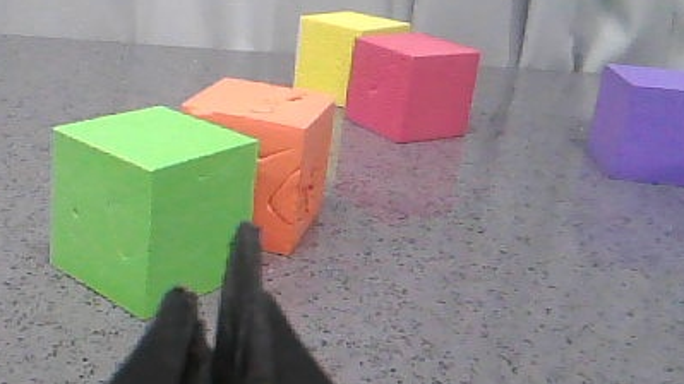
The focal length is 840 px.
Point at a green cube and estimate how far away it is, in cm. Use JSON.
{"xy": [151, 184], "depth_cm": 30.3}
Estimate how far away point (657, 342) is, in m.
0.337
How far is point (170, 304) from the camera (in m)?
0.116
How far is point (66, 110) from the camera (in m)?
0.571
